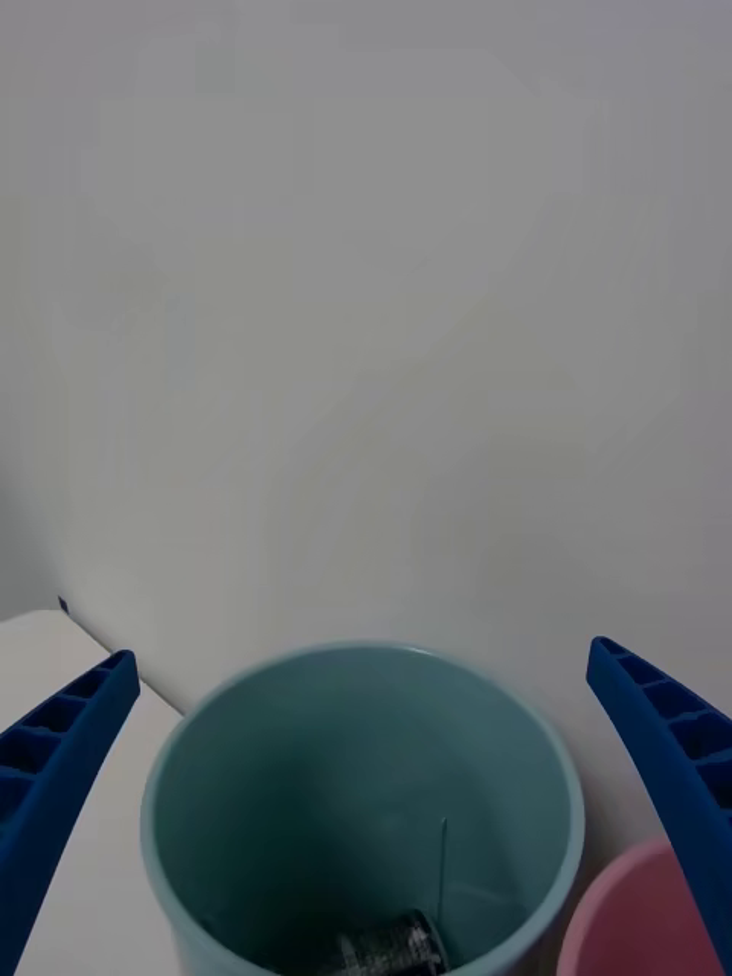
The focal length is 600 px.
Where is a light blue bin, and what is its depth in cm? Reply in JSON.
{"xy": [282, 812], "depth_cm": 31.1}
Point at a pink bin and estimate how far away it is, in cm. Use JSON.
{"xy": [644, 909], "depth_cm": 19.5}
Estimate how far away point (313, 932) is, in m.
0.333
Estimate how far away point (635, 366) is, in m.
0.212
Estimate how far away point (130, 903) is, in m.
0.401
